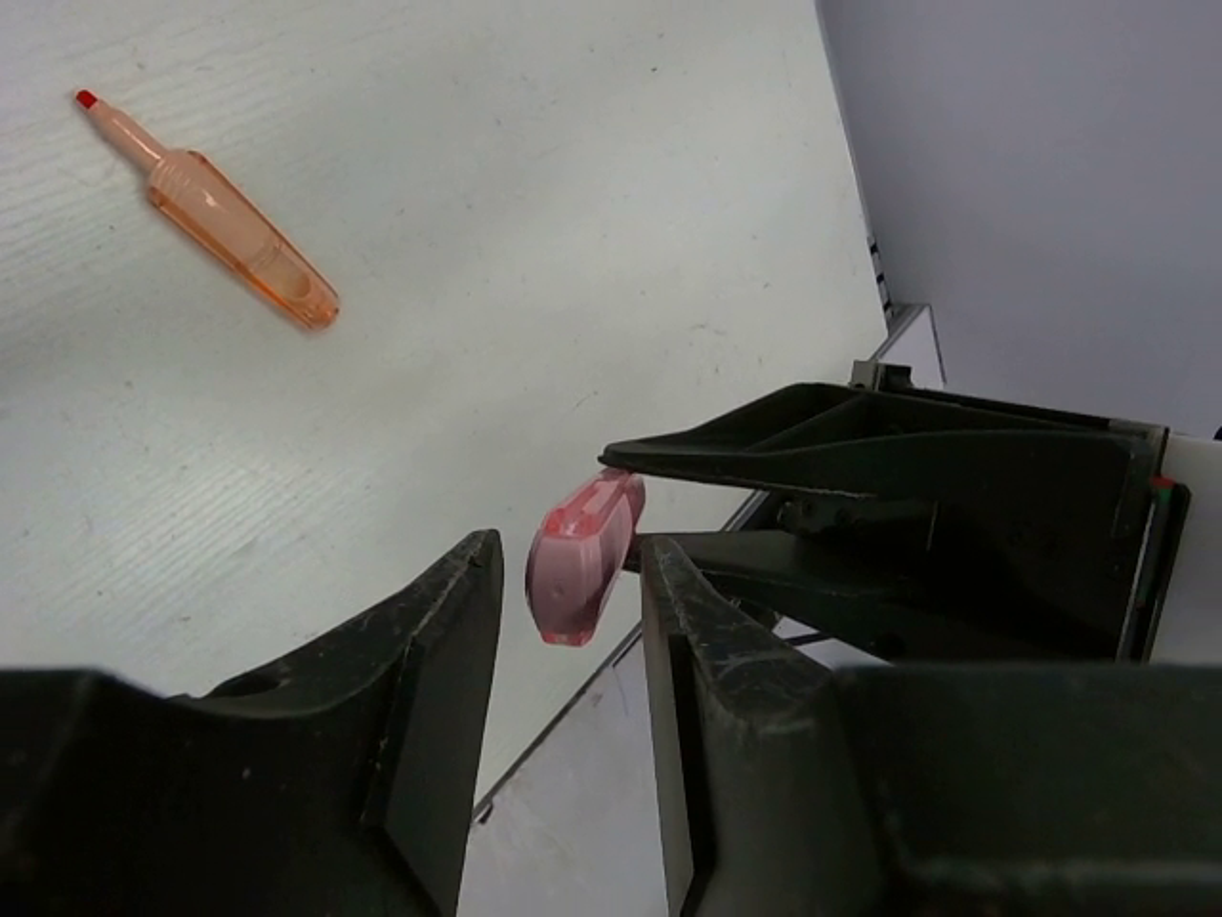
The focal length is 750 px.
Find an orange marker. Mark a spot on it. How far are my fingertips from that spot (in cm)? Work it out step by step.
Where the fingertips would meet: pixel (569, 550), depth: about 14.9 cm
Orange marker: pixel (188, 190), depth: about 28.5 cm
Forward = object depth - fingertip depth = 28.5 - 14.9 = 13.6 cm
Right of the fingertips: about -15.2 cm
Down from the fingertips: about -12.3 cm
Total distance = sqrt(forward^2 + right^2 + down^2) = sqrt(13.6^2 + (-15.2)^2 + (-12.3)^2) = 23.8 cm
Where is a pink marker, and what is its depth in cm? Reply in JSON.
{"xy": [583, 539], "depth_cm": 13.9}
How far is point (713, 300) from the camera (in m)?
0.520
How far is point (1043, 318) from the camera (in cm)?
65.9
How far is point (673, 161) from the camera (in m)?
0.476
